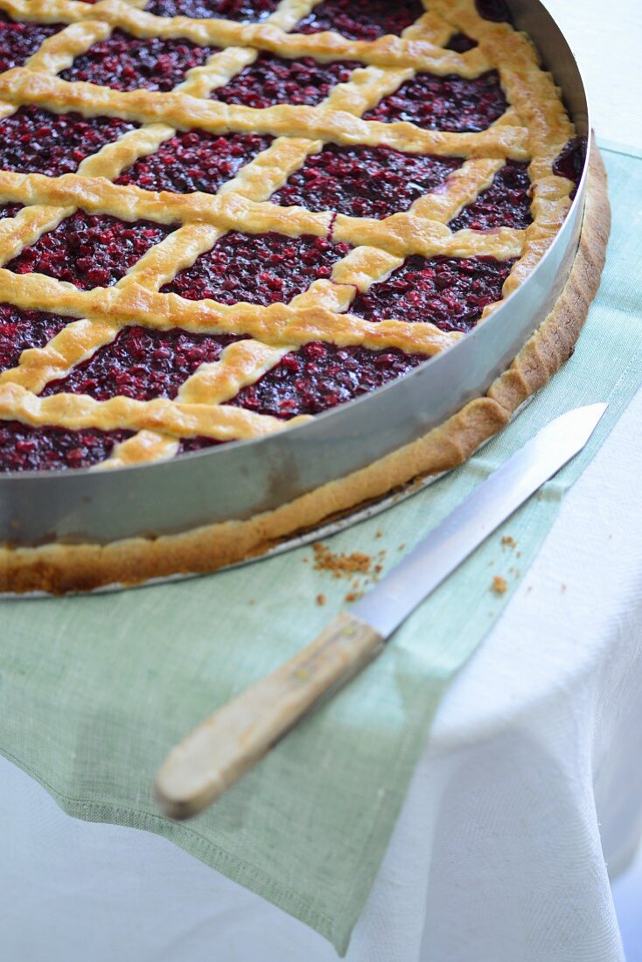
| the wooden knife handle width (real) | 0.8 inches. |
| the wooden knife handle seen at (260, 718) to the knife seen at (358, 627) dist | 2.1 inches. |
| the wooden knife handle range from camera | 20.7 inches. |
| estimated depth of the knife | 22.0 inches. |
